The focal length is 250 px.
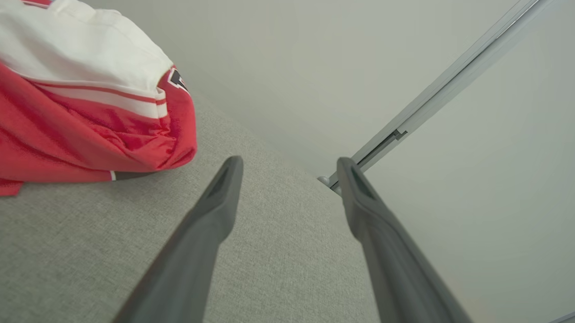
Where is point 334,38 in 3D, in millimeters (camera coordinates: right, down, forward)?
(114, -302, 595)

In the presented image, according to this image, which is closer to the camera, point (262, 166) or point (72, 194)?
point (72, 194)

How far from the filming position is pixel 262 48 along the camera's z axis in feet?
2.073

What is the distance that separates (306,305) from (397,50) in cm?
58.7

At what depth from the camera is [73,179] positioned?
19.3 cm

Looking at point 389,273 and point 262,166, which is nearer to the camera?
point 389,273

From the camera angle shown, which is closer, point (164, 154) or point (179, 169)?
point (164, 154)

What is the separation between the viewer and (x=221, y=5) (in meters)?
0.598

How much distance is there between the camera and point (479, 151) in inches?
26.39

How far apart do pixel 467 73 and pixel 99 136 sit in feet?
2.424

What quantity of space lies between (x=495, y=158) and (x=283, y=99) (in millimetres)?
620

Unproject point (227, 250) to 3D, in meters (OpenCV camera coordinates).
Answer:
(-0.056, 0.084, 0.242)

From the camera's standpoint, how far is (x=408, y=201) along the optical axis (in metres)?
0.781

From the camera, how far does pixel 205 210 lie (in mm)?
80

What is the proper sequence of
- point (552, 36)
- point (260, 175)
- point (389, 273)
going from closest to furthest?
point (389, 273), point (260, 175), point (552, 36)

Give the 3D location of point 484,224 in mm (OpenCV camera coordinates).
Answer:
(628, 203, 773)

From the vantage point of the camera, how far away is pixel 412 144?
2.281ft

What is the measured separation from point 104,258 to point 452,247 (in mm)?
976

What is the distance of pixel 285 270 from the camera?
268mm

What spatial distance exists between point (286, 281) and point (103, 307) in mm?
154

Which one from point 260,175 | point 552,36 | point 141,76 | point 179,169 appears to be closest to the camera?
point 141,76

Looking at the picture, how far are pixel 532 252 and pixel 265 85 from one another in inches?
40.31

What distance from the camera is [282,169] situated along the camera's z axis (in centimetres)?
41.4
